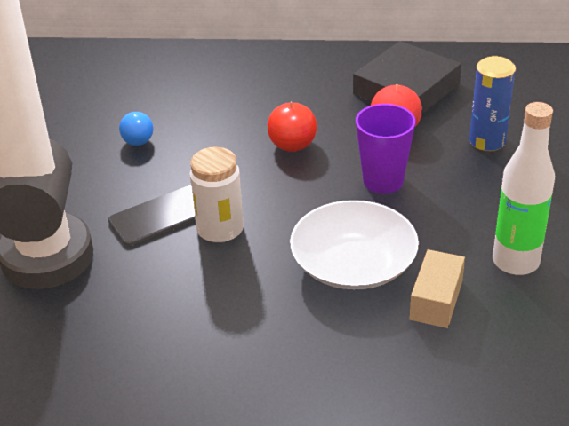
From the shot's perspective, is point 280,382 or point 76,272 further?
point 76,272

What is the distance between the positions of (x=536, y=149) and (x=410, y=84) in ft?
1.355

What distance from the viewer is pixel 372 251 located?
1307 mm

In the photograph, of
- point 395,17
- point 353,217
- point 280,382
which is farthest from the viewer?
point 395,17

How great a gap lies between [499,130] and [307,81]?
34.5 cm

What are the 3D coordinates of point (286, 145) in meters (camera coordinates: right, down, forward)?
(0.003, -0.098, 1.456)

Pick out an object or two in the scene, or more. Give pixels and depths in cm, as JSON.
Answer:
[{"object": "cup", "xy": [384, 151], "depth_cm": 134.5}, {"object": "box", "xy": [436, 288], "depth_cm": 119.6}]

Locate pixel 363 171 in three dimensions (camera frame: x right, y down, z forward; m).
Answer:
(0.110, -0.058, 1.402)

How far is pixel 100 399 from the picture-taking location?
3.735 ft

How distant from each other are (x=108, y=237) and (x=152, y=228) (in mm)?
60

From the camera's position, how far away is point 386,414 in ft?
3.635

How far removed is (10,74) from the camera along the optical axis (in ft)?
3.632

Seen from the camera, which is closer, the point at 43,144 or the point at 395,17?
the point at 43,144

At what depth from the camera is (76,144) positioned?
4.991 feet

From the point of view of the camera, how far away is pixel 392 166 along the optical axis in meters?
1.367

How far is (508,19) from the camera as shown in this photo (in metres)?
1.891

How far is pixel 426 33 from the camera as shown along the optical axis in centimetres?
192.3

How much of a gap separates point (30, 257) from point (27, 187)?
0.417 ft
